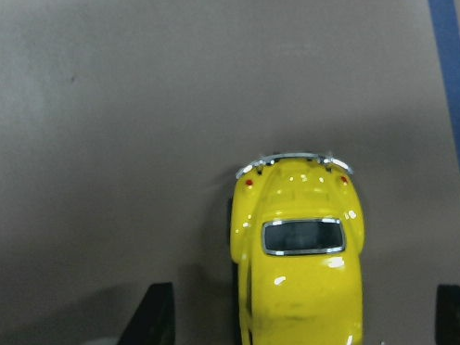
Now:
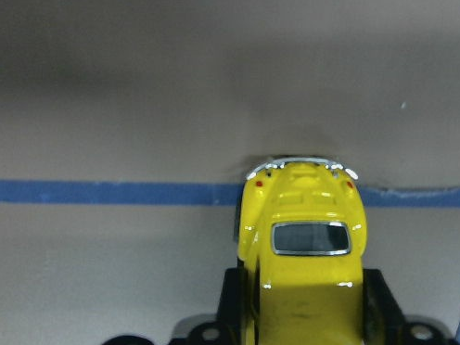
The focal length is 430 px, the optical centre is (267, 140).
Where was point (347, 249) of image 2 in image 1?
moved
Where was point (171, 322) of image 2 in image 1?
out of view
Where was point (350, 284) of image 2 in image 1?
moved
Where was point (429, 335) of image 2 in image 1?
on the gripper
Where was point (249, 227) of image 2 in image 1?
moved
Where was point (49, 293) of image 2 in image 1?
out of view
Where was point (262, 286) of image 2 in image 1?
moved
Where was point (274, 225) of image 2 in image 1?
moved
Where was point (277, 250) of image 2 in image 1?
moved
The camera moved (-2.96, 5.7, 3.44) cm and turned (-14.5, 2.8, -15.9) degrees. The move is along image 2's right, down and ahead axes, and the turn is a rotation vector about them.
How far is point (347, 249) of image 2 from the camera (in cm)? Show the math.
Same point in image 1: it moved, so can't triangulate
Estimated depth ≈ 13.7 cm
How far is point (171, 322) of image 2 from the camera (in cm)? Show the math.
Same point in image 1: out of view, so can't triangulate
Estimated depth ≈ 19.5 cm
